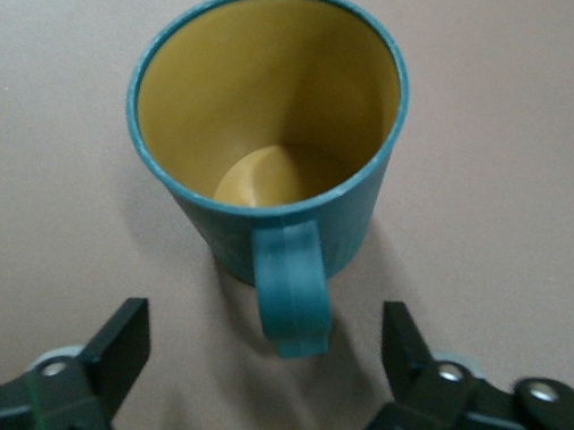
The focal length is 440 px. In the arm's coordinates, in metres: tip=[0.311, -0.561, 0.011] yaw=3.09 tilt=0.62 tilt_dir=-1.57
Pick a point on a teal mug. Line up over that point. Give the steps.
Teal mug: at (265, 106)
Where the gripper would land: (266, 328)
Error right in the image ≈ 0.000 m
Error up in the image ≈ 0.090 m
Image right, in the arm's axes = (cos(yaw), sin(yaw)) = (cos(3.09), sin(3.09)) = (-0.999, 0.052)
Image up, in the arm's axes = (-sin(yaw), cos(yaw)) = (-0.052, -0.999)
Move = error right · image right + error up · image up = 0.000 · (-0.999, 0.052) + 0.090 · (-0.052, -0.999) = (-0.005, -0.090) m
Target = tip + move = (0.311, -0.561) + (-0.005, -0.090) = (0.306, -0.651) m
Length of the move = √((-0.005)² + (-0.090)²) = 0.090 m
Lined up already (within 0.02 m)? 0.090 ≥ 0.02, so no
